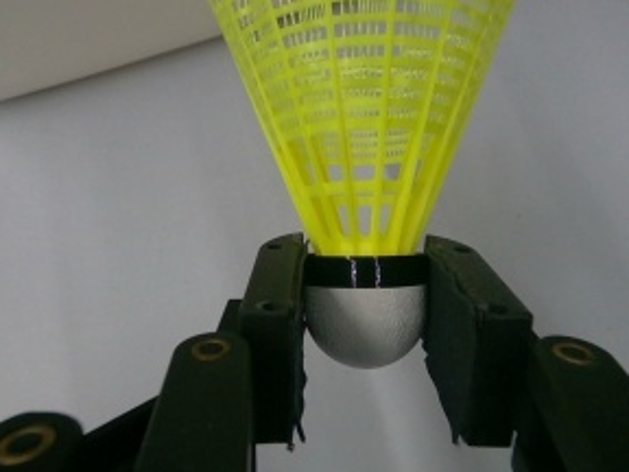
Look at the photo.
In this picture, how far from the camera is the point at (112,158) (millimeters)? 200 millimeters
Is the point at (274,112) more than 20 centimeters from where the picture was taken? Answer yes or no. no
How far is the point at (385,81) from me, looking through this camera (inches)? 3.4 inches
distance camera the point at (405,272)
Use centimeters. 9.3 centimeters
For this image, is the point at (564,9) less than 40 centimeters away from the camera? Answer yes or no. yes
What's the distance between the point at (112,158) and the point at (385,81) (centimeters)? 15.1 centimeters
